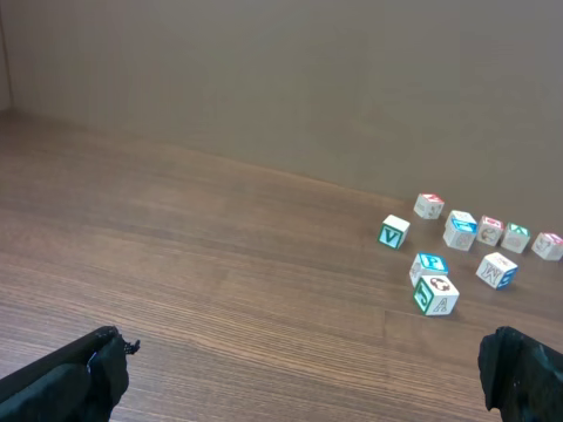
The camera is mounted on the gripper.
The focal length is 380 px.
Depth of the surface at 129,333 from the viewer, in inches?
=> 12 in
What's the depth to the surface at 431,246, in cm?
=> 50 cm
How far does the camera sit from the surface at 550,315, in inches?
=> 16 in
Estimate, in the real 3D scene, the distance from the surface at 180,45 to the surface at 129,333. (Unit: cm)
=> 44 cm
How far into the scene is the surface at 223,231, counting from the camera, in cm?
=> 45 cm
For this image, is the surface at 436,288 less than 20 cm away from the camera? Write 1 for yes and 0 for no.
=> 0
